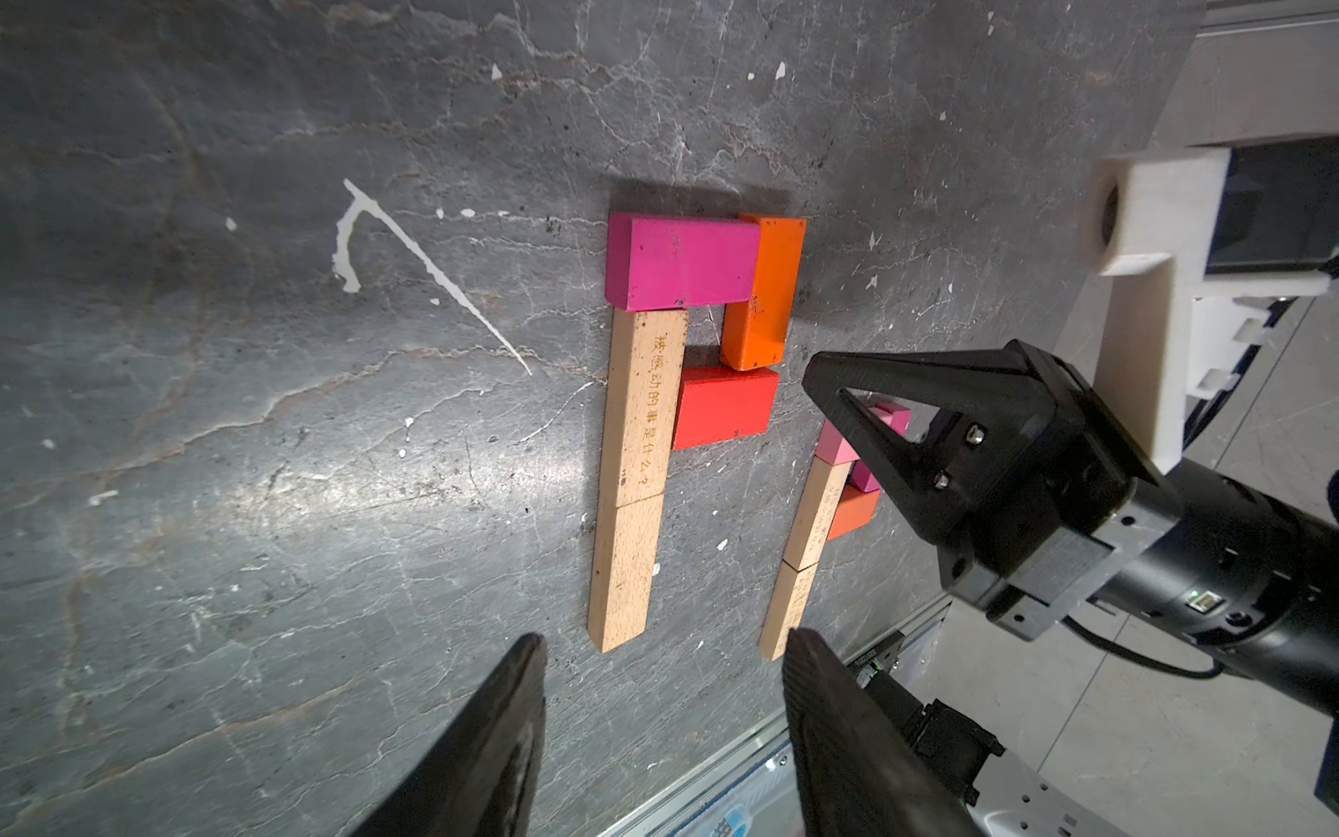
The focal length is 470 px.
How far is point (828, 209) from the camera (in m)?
0.226
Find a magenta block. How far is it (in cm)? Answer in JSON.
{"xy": [681, 263], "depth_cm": 16.4}
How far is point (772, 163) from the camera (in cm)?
19.3
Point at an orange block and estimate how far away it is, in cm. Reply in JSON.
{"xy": [760, 318], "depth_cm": 20.0}
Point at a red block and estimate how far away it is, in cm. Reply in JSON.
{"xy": [727, 399], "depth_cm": 20.5}
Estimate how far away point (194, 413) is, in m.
0.110
